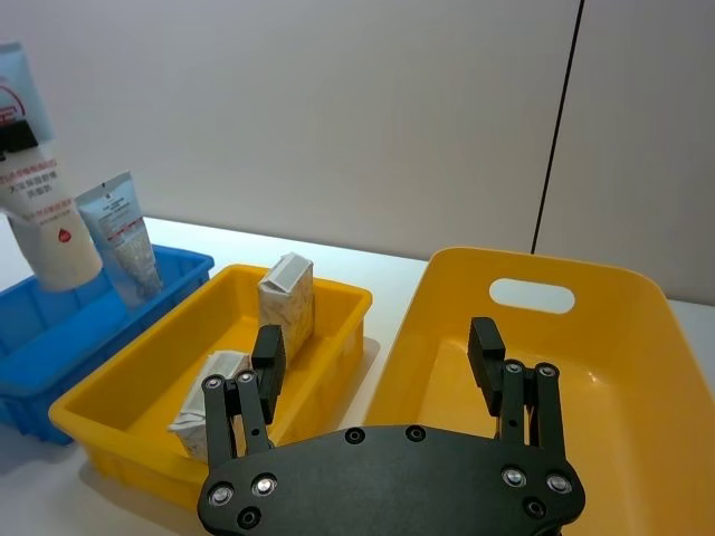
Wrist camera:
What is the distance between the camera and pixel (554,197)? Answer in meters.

Close to 0.565 meters.

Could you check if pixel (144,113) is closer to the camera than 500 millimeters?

No.

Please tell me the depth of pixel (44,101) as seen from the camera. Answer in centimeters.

Around 73.6 centimeters.

